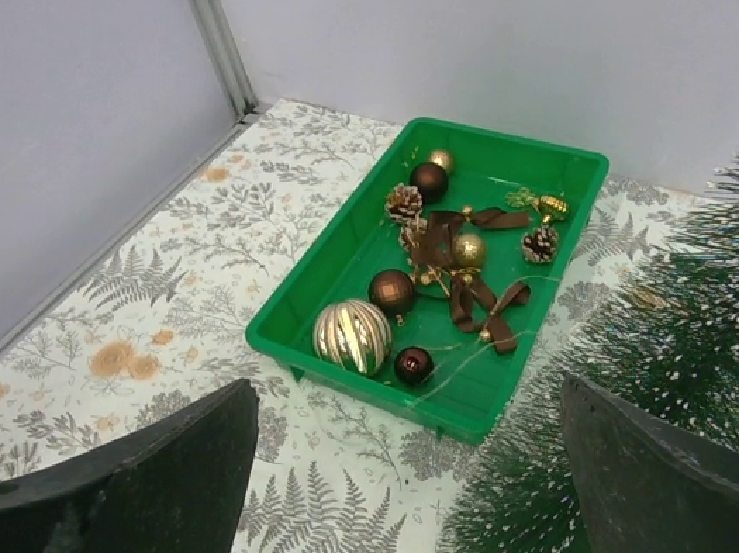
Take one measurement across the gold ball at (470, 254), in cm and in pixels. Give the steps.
True span ≈ 3.7 cm
Opposite edges: (470, 232), (470, 268)
Span in the image = 268 - 232 = 36 px
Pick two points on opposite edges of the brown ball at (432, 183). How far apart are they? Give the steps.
True span ≈ 4.5 cm
Opposite edges: (419, 164), (441, 195)
Span in the image = √((441 - 419)² + (195 - 164)²) = 38 px
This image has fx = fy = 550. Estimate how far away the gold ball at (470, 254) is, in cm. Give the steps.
Distance from the camera = focal length × true span / span in the image = 550 × 3.7 / 36 = 56.5 cm
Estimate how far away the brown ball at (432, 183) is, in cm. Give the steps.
Distance from the camera = focal length × true span / span in the image = 550 × 4.5 / 38 = 65.1 cm
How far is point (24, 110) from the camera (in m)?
0.610
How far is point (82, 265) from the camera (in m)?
0.718
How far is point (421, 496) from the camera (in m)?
0.464
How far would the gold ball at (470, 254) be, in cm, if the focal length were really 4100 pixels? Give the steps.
Distance from the camera = focal length × true span / span in the image = 4100 × 3.7 / 36 = 421.4 cm
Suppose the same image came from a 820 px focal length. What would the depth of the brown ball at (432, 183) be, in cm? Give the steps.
Distance from the camera = focal length × true span / span in the image = 820 × 4.5 / 38 = 97.1 cm
